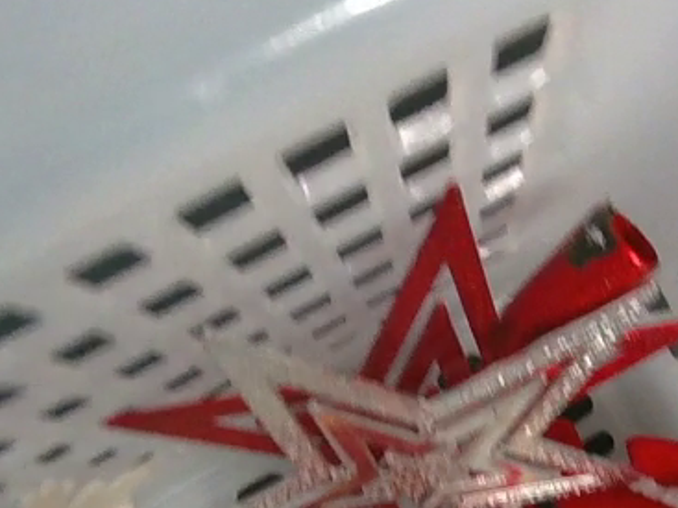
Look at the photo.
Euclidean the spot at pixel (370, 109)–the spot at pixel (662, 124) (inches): 2.0
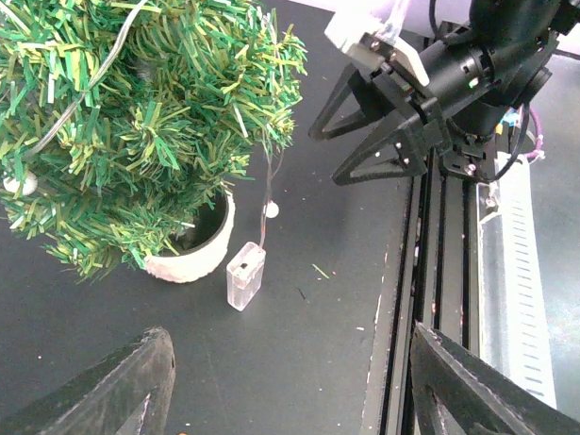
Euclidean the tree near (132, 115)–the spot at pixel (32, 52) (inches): 1.7
